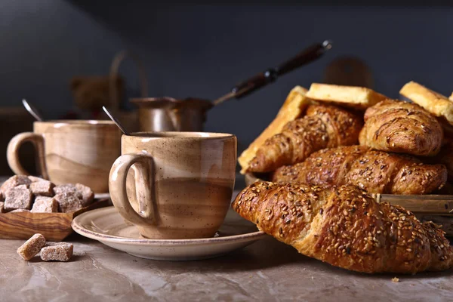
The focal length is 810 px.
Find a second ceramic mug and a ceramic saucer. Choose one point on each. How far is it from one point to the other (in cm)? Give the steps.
Second ceramic mug: at (175, 182), depth ≈ 59.9 cm
Ceramic saucer: at (164, 248), depth ≈ 57.7 cm
Difference in the image plane ≈ 4.6 cm
Depth difference = 59.9 − 57.7 = 2.2 cm
Distance = √(difference in the image plane² + depth difference²) = √(4.6² + 2.2²) = 5.1 cm
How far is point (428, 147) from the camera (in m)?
0.686
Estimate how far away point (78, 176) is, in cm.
78.3
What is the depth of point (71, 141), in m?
0.778
